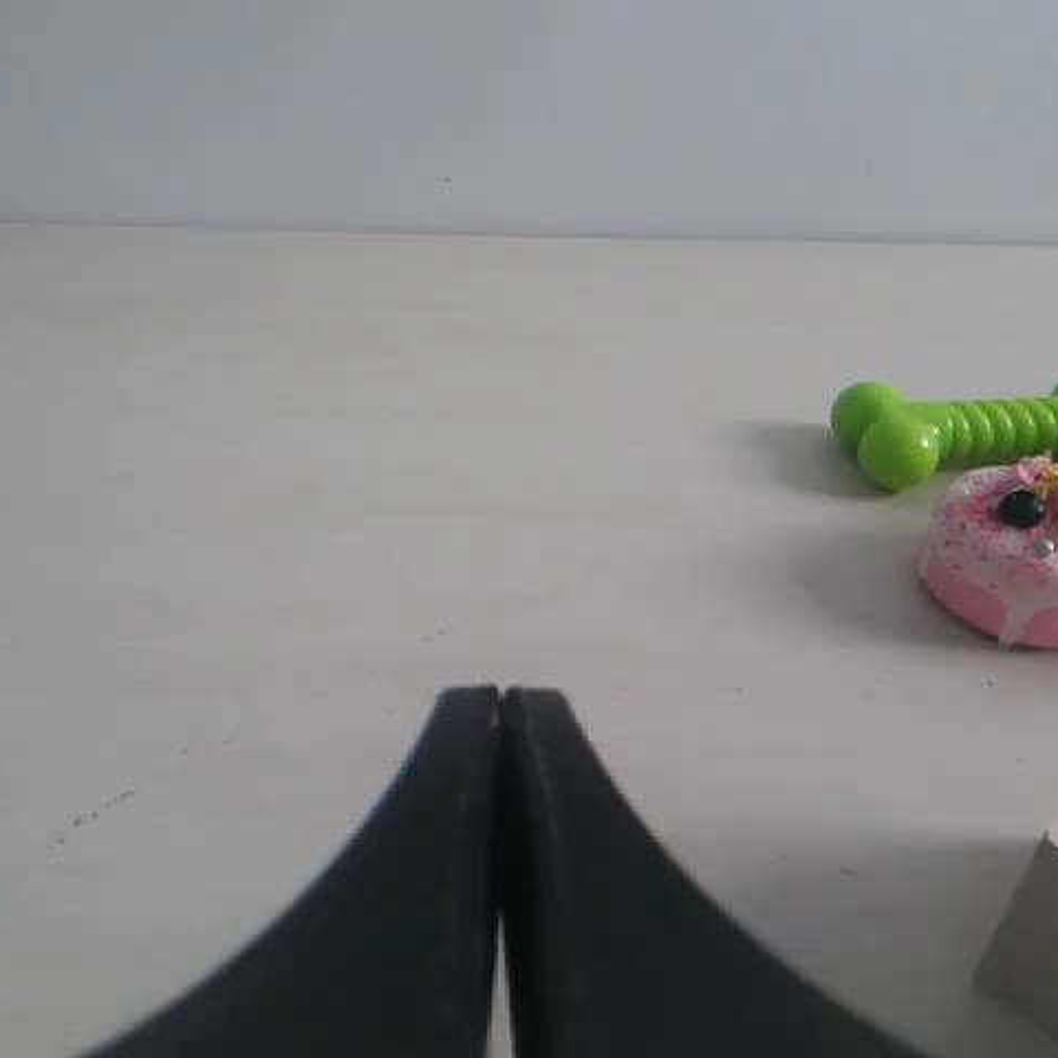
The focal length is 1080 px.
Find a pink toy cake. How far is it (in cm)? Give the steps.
Position in the image: (1030, 552)
Endpoints: (1006, 643), (1056, 465)
Size in the image = √((1056 - 1006)² + (643 - 465)²) = 185 px
Actual size ≈ 6.4 cm
Distance = focal length × actual size / size in the image = 1080 × 6.4 / 185 = 37.4 cm
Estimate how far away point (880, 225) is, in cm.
67.7
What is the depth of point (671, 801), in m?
0.327
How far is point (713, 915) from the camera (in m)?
0.076
